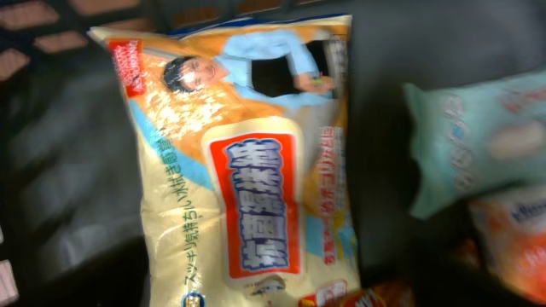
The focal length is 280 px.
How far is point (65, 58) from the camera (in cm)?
15.8
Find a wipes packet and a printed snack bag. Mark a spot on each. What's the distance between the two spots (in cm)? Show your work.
Wipes packet: at (479, 145), depth ~ 16.7 cm
Printed snack bag: at (508, 212), depth ~ 16.8 cm
Difference across the image ~ 4.6 cm
Depth difference = 16.8 - 16.7 = 0.1 cm
Total distance = sqrt(difference across the image**2 + depth difference**2) = sqrt(4.6**2 + 0.1**2) = 4.6 cm
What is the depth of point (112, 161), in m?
0.169
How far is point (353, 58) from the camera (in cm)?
18.5
